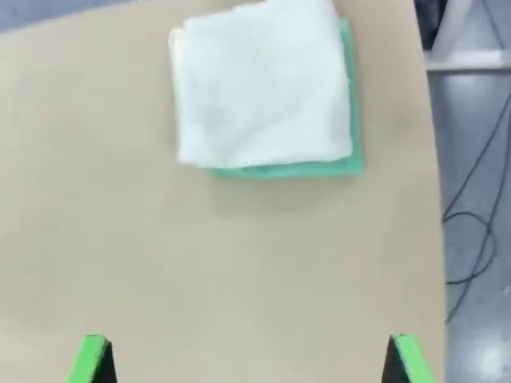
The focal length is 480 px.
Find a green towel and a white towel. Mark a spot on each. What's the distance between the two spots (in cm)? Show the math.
Green towel: pixel (352, 164), depth ~ 49.3 cm
White towel: pixel (260, 76), depth ~ 48.8 cm
Offset in the image plane ~ 13.3 cm
Depth offset = 49.3 - 48.8 = 0.5 cm
Total distance = sqrt(offset in the image plane**2 + depth offset**2) = sqrt(13.3**2 + 0.5**2) = 13.3 cm
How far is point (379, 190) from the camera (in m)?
0.501
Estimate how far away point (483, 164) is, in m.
1.297
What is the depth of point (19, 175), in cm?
60.4
